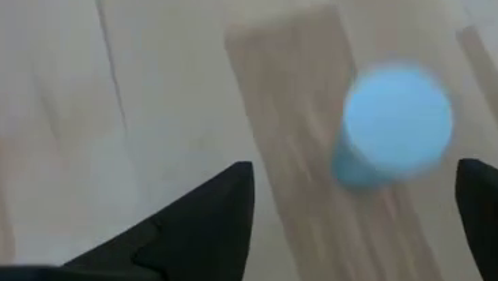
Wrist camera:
### Check whether the end effector's approach axis comes within 0.7 cm of the small pale blue-capped bottle near column 396, row 124.
(a) Yes (b) No
(b)

